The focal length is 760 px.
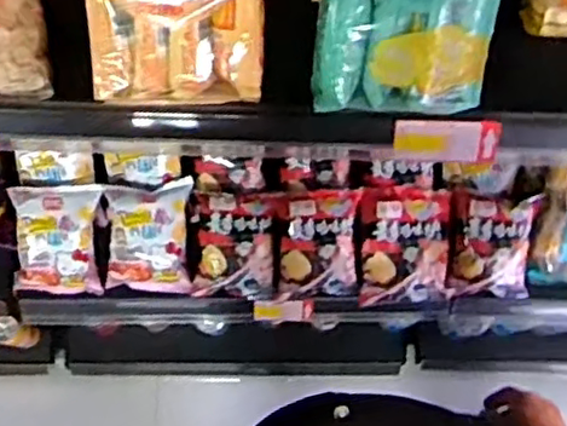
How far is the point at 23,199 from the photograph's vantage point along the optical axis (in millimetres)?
1129

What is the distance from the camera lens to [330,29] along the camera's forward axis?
605 millimetres

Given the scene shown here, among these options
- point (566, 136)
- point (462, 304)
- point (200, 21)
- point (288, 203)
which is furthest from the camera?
point (462, 304)

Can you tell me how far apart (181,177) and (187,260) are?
0.13m

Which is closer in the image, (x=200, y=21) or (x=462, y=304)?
(x=200, y=21)

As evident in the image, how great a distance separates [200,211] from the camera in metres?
1.16

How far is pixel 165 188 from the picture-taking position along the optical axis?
115.4cm

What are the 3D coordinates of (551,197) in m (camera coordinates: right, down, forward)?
(0.407, -0.023, 1.152)

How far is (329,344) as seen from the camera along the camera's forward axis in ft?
4.92

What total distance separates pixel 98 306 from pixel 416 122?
758 mm

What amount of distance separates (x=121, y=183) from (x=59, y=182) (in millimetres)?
92

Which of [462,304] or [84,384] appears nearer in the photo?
[462,304]

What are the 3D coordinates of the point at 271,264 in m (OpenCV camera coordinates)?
(-0.018, 0.078, 1.156)

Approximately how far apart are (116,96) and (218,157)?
1.808 feet

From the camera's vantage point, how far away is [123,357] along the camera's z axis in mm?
1482

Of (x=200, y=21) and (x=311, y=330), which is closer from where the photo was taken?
(x=200, y=21)

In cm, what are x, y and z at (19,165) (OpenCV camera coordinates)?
(-39.4, -7.1, 112.9)

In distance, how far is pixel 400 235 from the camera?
3.862ft

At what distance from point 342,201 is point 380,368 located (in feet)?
1.66

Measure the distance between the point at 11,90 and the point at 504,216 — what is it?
0.77 meters

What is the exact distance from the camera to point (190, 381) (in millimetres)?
1518

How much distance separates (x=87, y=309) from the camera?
4.086 feet

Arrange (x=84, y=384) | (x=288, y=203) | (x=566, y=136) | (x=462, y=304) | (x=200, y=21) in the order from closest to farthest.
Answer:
1. (x=200, y=21)
2. (x=566, y=136)
3. (x=288, y=203)
4. (x=462, y=304)
5. (x=84, y=384)
